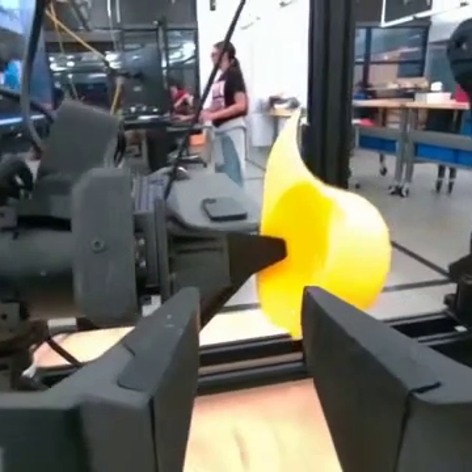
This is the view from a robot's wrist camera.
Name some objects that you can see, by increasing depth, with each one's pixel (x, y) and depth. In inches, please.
1. black smartphone: [222, 209]; 37.6 in
2. computer monitor: [146, 92]; 143.4 in
3. blue storage bin: [422, 151]; 150.2 in
4. blue storage bin: [378, 144]; 180.4 in

